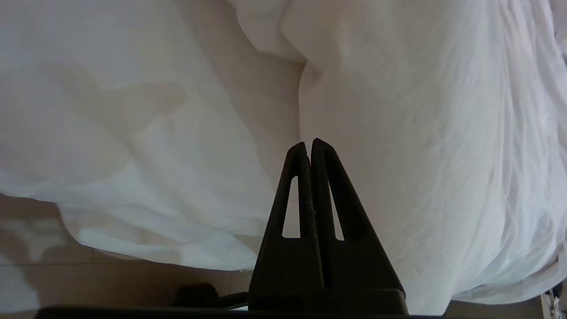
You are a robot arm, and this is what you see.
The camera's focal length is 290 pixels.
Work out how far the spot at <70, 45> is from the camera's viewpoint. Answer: about 0.139 metres
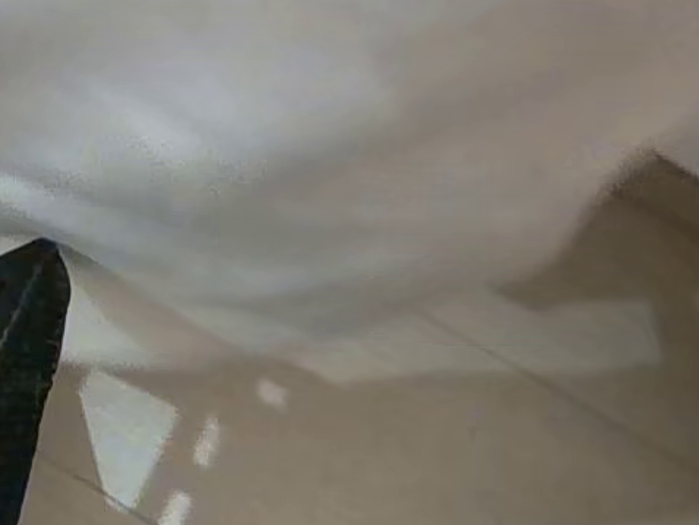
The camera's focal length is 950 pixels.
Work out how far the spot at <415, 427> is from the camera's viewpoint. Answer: about 0.619 metres
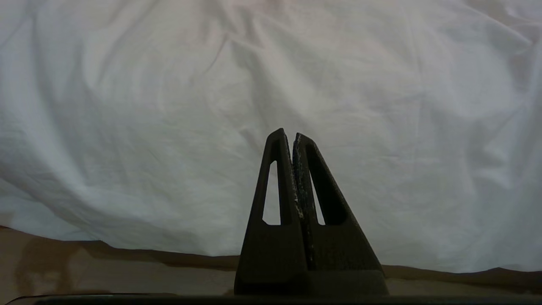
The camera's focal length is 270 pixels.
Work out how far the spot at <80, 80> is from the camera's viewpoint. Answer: about 0.293 metres
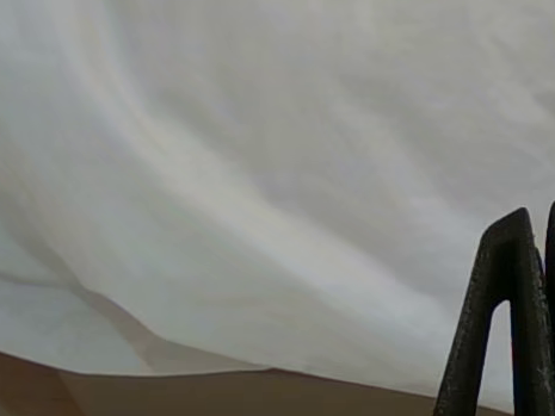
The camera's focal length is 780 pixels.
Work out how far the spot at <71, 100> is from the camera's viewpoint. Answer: about 0.404 metres
